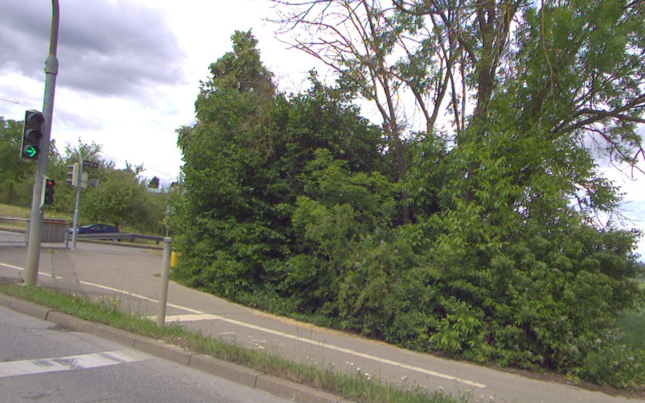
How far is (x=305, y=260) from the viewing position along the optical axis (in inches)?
460

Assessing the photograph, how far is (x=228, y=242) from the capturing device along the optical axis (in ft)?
46.3

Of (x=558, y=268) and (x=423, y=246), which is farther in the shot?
(x=423, y=246)

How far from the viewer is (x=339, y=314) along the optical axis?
38.8 feet

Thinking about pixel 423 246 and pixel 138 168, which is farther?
pixel 138 168

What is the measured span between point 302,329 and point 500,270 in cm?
405

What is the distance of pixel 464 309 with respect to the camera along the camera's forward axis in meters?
9.75

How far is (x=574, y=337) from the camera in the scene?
940cm

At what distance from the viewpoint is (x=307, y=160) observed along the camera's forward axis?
1405 cm

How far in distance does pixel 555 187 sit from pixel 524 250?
1.30m

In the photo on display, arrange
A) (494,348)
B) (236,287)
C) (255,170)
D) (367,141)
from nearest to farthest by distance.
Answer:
(494,348)
(236,287)
(255,170)
(367,141)

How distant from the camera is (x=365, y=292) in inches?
399

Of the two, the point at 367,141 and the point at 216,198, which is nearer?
the point at 216,198

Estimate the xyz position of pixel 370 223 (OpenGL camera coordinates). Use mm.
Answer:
(1101, -497, -12186)

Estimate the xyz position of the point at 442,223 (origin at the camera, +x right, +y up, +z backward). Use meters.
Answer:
(2.58, -0.46, -11.31)

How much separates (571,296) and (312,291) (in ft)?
18.6

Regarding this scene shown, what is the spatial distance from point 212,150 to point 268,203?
98.6 inches

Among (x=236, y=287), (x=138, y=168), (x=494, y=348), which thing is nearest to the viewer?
(x=494, y=348)

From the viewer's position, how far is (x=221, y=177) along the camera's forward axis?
13.8 meters

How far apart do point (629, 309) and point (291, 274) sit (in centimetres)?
731

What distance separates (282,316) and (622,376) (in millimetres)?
7006

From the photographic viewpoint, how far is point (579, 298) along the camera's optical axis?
377 inches

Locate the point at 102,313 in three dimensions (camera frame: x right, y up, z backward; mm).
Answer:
(-3109, -1542, -7736)
